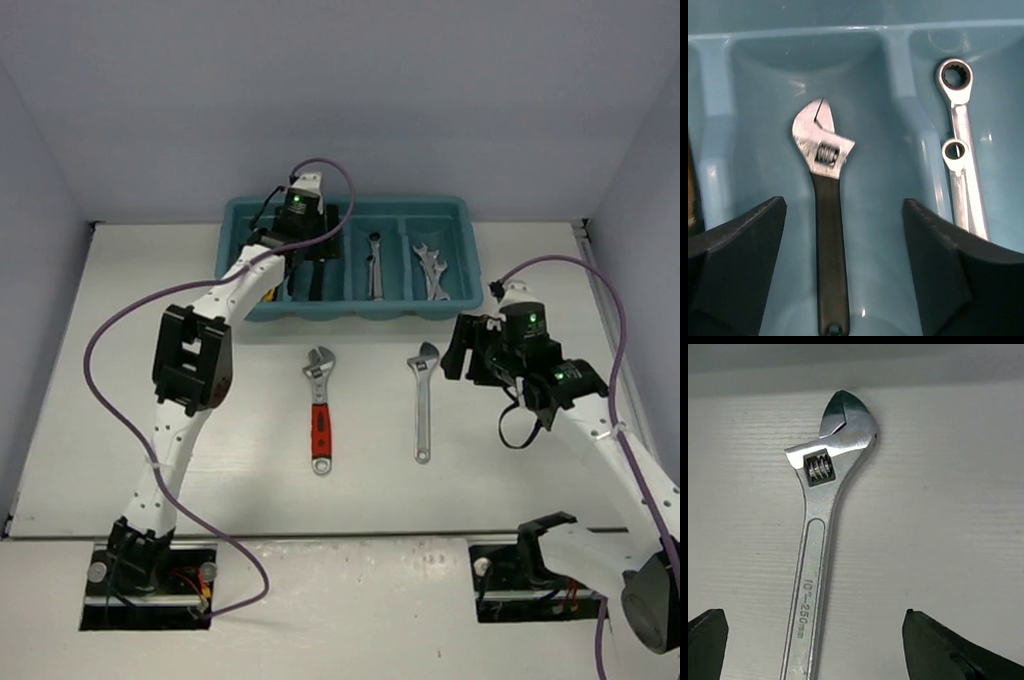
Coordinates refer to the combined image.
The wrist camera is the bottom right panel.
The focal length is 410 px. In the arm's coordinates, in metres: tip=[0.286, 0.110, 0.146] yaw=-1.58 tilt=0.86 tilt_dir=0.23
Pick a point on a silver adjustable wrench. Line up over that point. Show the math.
Silver adjustable wrench: pixel (814, 544)
Spot straight below the gripper: (873, 584)
Offset right in the picture ≈ -0.040 m
Offset up in the picture ≈ 0.030 m
Picture right, in the arm's axes = (cos(yaw), sin(yaw)) = (cos(-1.58), sin(-1.58)) = (-0.009, -1.000)
Picture up, in the arm's axes = (-sin(yaw), cos(yaw)) = (1.000, -0.009)
Move = offset right × picture right + offset up × picture up = -0.040 × (-0.009, -1.000) + 0.030 × (1.000, -0.009) = (0.030, 0.040) m
Target = tip + move = (0.286, 0.110) + (0.030, 0.040) = (0.316, 0.150) m
Distance to move = √(0.030² + 0.040²) = 0.050 m
Lined up before the move (within 0.02 m)? 0.050 ≥ 0.02, so no
